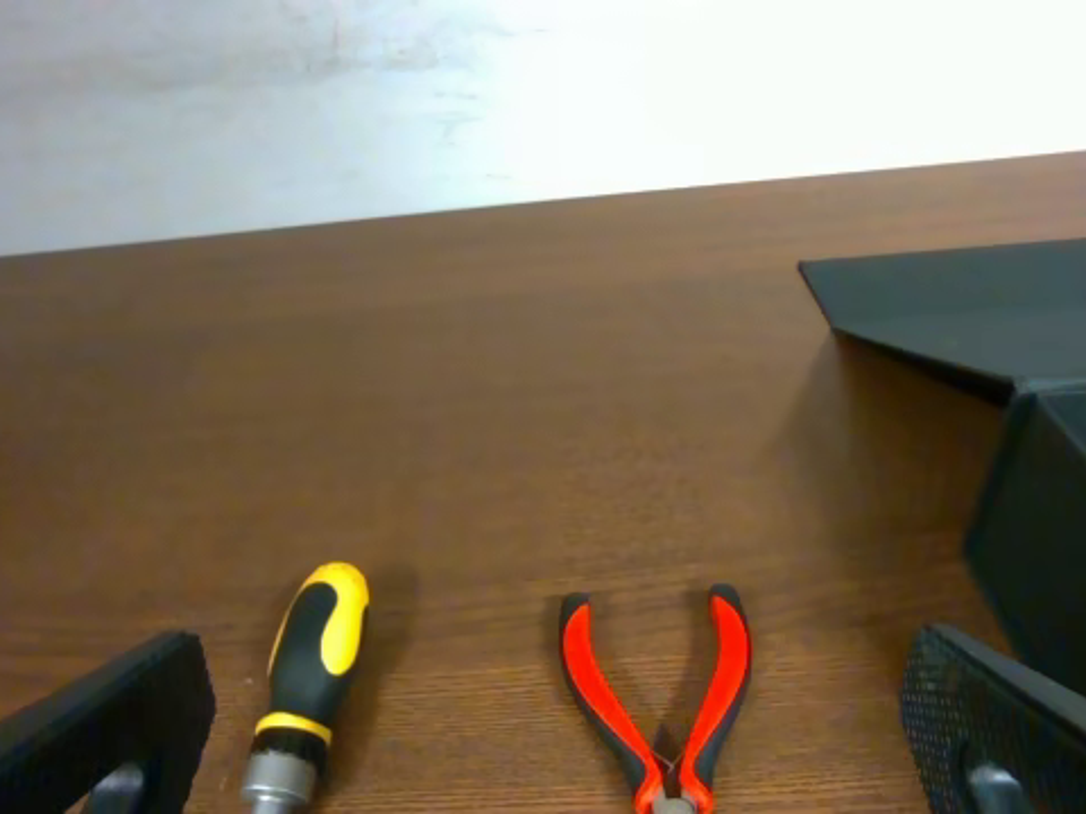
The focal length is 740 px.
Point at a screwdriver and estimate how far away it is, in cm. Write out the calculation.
Pixel: (320, 634)
Opposite edges: (271, 681), (341, 698)
Apparent size = √((341 − 271)² + (698 − 681)²) = 72 px
Actual size ≈ 2.4 cm
Distance = focal length × actual size / apparent size = 740 × 2.4 / 72 = 24.7 cm
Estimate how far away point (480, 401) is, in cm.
39.9
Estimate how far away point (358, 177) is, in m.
0.59
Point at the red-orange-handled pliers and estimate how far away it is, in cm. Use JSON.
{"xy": [596, 699], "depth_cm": 24.4}
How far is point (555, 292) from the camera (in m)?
0.49
